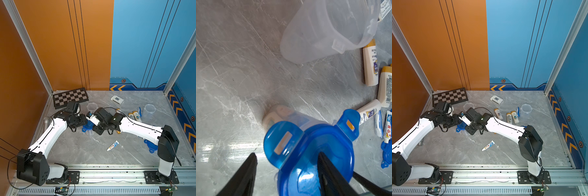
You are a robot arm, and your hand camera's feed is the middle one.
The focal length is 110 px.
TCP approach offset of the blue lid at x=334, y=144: 1.1 centimetres
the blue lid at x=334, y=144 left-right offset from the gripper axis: Right 4.4 centimetres
